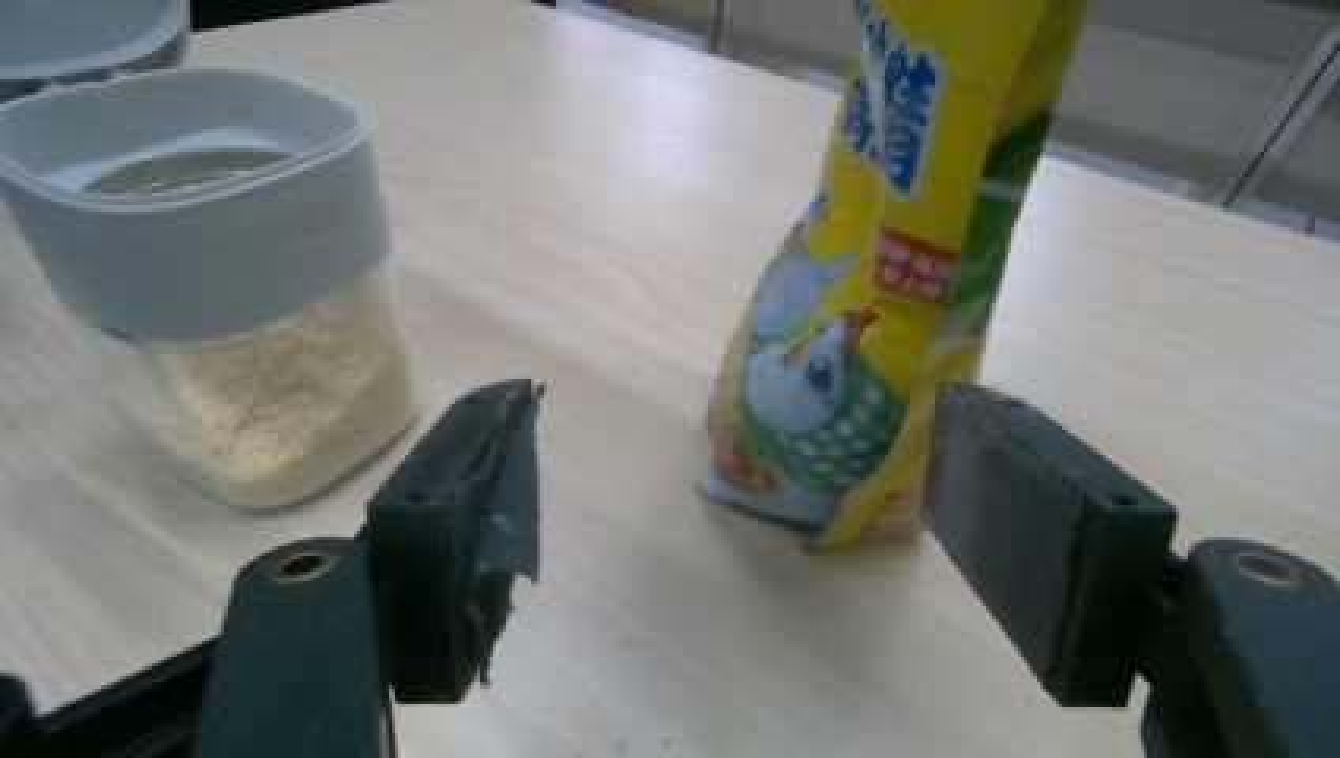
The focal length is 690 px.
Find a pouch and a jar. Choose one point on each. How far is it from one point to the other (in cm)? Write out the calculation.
Pouch: pixel (886, 301), depth ≈ 13.1 cm
Jar: pixel (238, 301), depth ≈ 15.7 cm
Difference in the image plane ≈ 14.0 cm
Depth difference = 15.7 - 13.1 = 2.6 cm
Total distance = sqrt(difference in the image plane^2 + depth difference^2) = sqrt(14.0^2 + 2.6^2) = 14.2 cm
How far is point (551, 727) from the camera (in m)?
0.167
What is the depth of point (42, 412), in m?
0.230
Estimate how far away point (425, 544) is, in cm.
6.7
